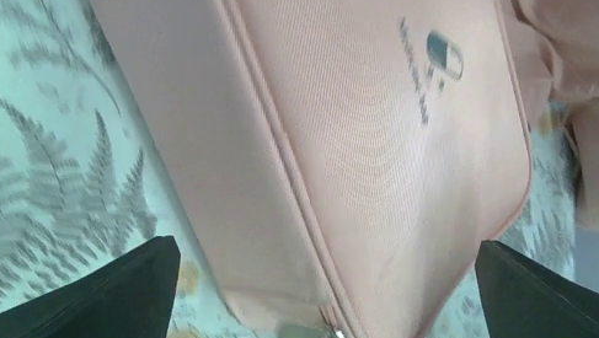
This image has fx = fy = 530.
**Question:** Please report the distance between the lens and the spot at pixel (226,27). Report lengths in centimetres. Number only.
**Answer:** 20.4

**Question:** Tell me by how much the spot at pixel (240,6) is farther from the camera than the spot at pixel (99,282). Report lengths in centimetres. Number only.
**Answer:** 9.2

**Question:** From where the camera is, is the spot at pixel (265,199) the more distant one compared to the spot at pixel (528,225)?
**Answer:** No

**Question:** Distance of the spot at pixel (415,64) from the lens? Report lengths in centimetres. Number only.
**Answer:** 25.5

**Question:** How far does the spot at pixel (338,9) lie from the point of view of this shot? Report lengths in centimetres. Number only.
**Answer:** 22.3

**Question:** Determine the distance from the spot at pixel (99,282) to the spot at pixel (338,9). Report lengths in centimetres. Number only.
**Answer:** 15.5

